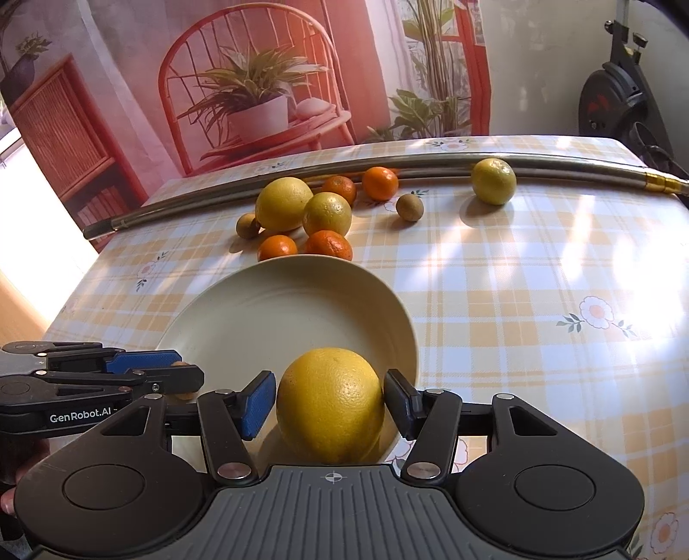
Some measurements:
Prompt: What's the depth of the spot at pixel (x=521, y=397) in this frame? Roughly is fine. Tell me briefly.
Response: It's about 6 in away.

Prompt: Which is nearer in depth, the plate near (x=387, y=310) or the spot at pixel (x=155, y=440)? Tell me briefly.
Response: The closer one is the spot at pixel (x=155, y=440).

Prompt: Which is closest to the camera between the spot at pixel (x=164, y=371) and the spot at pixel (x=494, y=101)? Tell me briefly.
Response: The spot at pixel (x=164, y=371) is nearer the lens.

